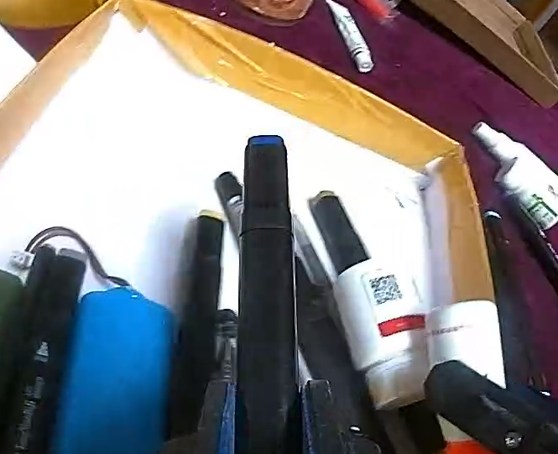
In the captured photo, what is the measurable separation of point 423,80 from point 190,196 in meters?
0.314

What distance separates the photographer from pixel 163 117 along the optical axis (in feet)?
0.867

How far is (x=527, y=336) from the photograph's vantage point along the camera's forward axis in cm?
29.3

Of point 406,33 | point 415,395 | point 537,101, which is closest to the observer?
point 415,395

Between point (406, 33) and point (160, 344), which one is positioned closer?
point (160, 344)

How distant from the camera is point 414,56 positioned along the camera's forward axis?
49.3cm

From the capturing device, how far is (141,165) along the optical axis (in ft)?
0.778

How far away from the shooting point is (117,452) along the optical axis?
0.142 m

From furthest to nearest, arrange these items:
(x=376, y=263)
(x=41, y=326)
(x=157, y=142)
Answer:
(x=157, y=142)
(x=376, y=263)
(x=41, y=326)

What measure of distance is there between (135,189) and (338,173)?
0.125 m

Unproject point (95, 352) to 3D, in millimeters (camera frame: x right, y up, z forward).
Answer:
(-60, -40, 159)

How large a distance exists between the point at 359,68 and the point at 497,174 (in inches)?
5.83

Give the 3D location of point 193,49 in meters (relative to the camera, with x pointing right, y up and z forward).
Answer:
(-0.049, 0.103, 0.285)

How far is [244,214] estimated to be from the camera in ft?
0.466

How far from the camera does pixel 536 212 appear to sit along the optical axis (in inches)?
15.41

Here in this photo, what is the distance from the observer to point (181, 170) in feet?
0.814

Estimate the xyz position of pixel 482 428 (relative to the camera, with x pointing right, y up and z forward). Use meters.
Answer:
(0.063, -0.061, 0.142)

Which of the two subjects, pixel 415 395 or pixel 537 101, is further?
pixel 537 101

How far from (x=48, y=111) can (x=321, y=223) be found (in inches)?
5.76

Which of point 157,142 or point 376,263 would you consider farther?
point 157,142

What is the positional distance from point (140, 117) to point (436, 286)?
0.181 m

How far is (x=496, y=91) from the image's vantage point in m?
0.559
